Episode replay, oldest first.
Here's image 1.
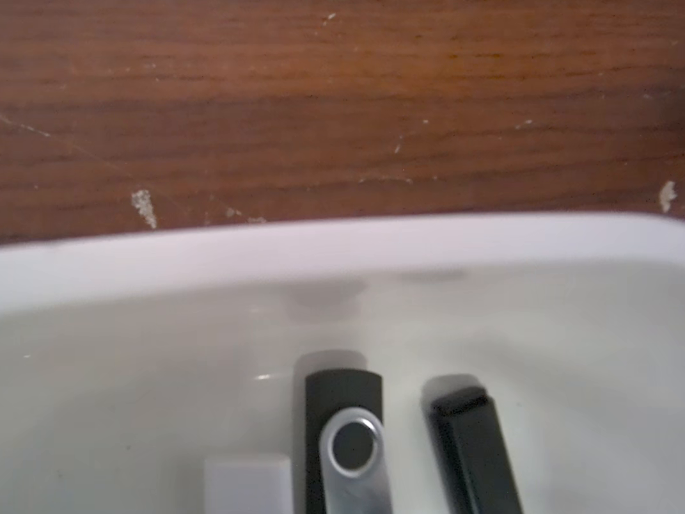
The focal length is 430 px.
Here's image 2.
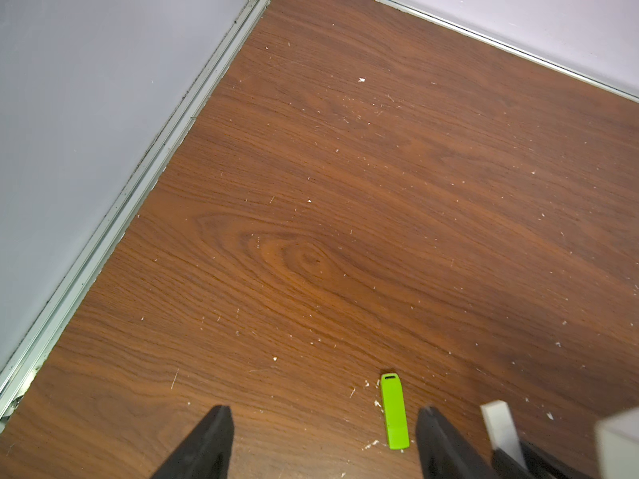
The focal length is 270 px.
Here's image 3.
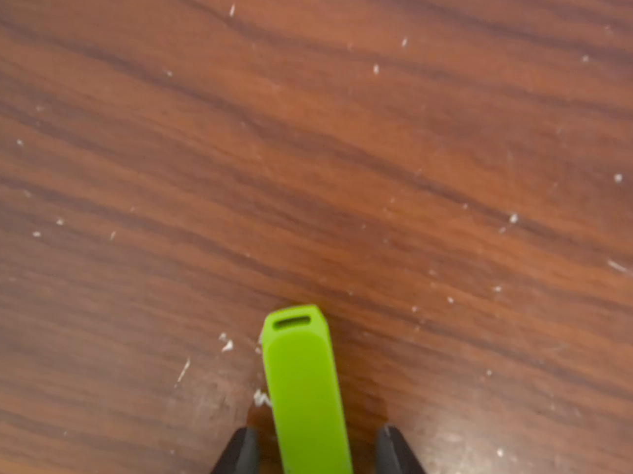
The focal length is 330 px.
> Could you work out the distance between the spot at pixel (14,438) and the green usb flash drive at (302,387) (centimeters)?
Approx. 8.5 cm.
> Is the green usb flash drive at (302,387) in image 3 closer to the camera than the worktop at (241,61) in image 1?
Yes.
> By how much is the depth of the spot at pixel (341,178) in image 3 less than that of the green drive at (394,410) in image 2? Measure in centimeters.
14.3 cm.
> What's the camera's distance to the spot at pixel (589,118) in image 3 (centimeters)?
Approx. 8.8 cm.
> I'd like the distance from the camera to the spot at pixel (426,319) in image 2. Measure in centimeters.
Approx. 26.5 cm.
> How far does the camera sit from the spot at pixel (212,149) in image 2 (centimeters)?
Approx. 31.5 cm.
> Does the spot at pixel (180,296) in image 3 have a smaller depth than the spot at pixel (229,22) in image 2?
Yes.
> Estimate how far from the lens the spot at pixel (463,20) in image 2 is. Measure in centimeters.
Approx. 40.3 cm.
